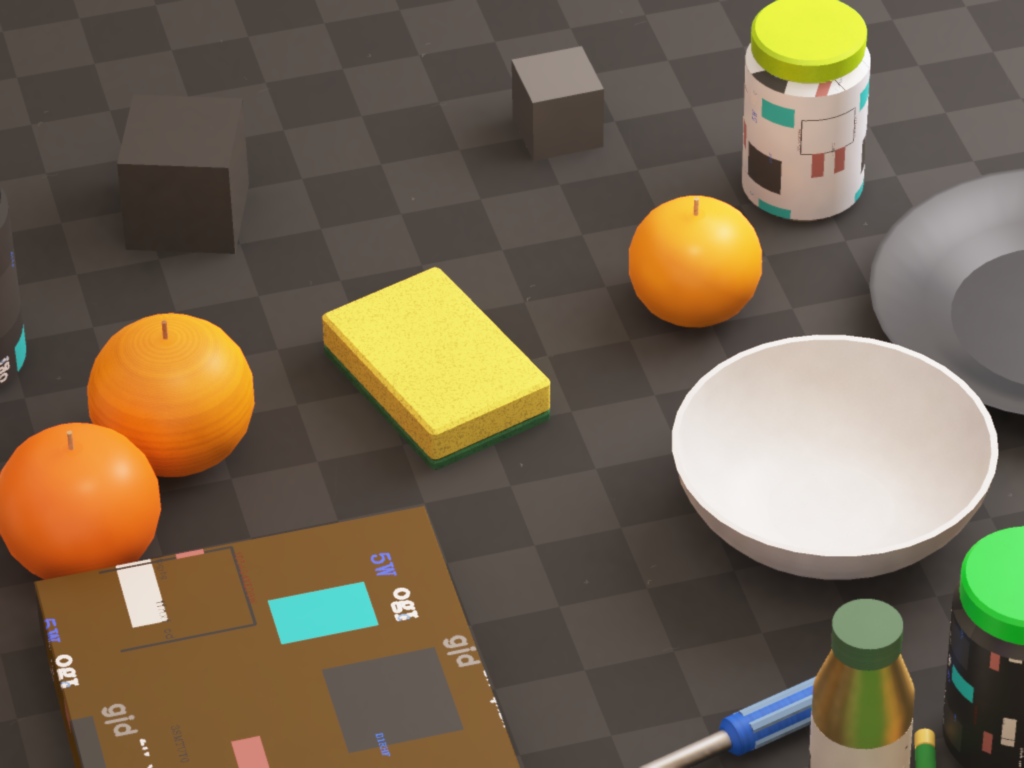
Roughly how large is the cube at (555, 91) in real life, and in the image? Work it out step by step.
True size ≈ 5.4 cm
Opposite edges: (548, 53), (568, 153)
Size in the image = √((568 − 548)² + (153 − 53)²) = 102 px
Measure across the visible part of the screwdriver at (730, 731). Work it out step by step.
True size ≈ 1.8 cm
Opposite edges: (724, 718), (740, 754)
Size in the image = √((740 − 724)² + (754 − 718)²) = 39 px
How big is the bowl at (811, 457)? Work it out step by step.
True size ≈ 15.2 cm
Opposite edges: (674, 457), (997, 457)
Size in the image = 997 − 674 = 323 px
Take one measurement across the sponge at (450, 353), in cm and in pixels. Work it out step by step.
True size ≈ 7.4 cm
Opposite edges: (383, 416), (488, 318)
Size in the image = √((488 − 383)² + (416 − 318)²) = 144 px
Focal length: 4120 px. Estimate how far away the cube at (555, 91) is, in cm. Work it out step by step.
Depth = focal length × true size / size in the image = 4120 × 5.4 / 102 = 218.1 cm
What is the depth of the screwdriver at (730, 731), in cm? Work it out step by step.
Depth = focal length × true size / size in the image = 4120 × 1.8 / 39 = 190.2 cm
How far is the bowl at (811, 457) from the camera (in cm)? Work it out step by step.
Depth = focal length × true size / size in the image = 4120 × 15.2 / 323 = 193.9 cm
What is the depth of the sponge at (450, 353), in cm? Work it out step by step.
Depth = focal length × true size / size in the image = 4120 × 7.4 / 144 = 211.7 cm
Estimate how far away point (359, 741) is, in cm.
183.4
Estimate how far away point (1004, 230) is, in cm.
212.9
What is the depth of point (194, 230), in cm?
212.9
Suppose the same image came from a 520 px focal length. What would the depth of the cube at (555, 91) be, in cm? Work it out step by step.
Depth = focal length × true size / size in the image = 520 × 5.4 / 102 = 27.5 cm
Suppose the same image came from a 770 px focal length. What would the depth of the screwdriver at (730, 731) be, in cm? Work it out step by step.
Depth = focal length × true size / size in the image = 770 × 1.8 / 39 = 35.5 cm
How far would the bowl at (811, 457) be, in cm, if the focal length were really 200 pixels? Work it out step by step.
Depth = focal length × true size / size in the image = 200 × 15.2 / 323 = 9.4 cm
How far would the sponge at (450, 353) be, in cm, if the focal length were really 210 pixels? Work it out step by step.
Depth = focal length × true size / size in the image = 210 × 7.4 / 144 = 10.8 cm
